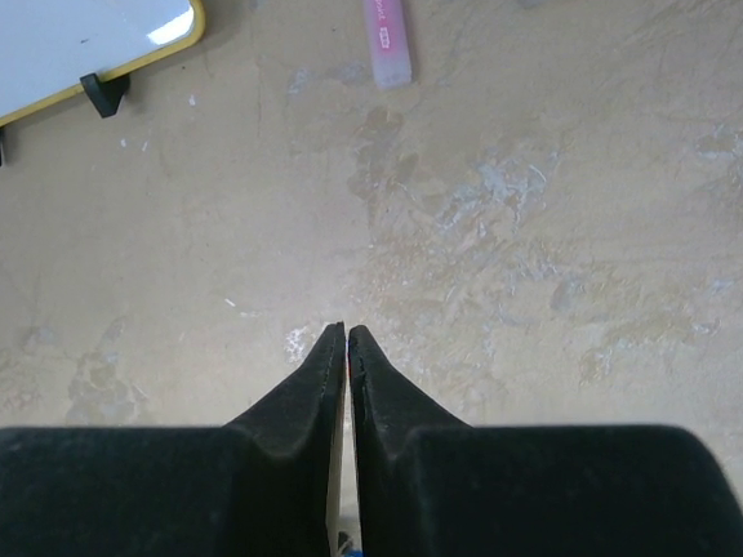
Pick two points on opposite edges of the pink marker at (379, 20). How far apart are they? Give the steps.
Actual size ≈ 2.4 cm
Endpoints: (365, 23), (404, 17)
Size in pixels = √((404 - 365)² + (23 - 17)²) = 39 px
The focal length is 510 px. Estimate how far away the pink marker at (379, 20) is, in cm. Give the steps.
Distance = focal length · actual size / size in pixels = 510 · 2.4 / 39 = 31.4 cm
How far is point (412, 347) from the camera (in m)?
0.32
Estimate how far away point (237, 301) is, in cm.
36.7
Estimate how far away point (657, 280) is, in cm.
27.1
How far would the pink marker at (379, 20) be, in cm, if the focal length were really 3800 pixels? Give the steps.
Distance = focal length · actual size / size in pixels = 3800 · 2.4 / 39 = 233.8 cm
